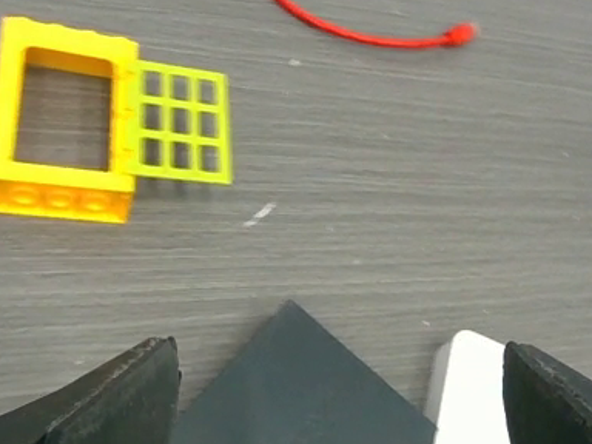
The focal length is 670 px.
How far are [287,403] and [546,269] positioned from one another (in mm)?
218

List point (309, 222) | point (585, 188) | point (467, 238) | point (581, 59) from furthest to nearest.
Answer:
point (581, 59), point (585, 188), point (467, 238), point (309, 222)

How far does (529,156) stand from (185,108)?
25.7 centimetres

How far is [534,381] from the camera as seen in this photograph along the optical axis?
4.67 inches

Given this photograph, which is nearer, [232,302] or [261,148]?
[232,302]

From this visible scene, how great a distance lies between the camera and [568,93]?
0.534m

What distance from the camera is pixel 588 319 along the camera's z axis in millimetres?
418

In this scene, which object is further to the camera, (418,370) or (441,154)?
(441,154)

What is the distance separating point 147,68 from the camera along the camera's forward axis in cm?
36.4

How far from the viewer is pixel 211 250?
35.9 centimetres

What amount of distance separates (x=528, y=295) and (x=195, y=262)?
0.211m

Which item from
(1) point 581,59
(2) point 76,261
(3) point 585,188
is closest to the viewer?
(2) point 76,261

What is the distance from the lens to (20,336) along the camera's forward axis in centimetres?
30.6

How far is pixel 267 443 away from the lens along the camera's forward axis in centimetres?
29.1

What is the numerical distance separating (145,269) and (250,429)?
0.101m

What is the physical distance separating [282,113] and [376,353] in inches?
6.39

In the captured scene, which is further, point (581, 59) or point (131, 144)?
point (581, 59)

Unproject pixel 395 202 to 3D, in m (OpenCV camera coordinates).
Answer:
(0.063, -0.012, 0.416)

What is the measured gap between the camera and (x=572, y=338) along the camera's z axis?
40.7 cm

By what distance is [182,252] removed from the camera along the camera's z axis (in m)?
0.353

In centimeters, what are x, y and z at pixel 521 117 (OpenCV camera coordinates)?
(17.1, -7.8, 49.8)

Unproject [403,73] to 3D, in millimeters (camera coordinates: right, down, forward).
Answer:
(77, -105, 479)

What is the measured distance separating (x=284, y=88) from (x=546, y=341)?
229 mm
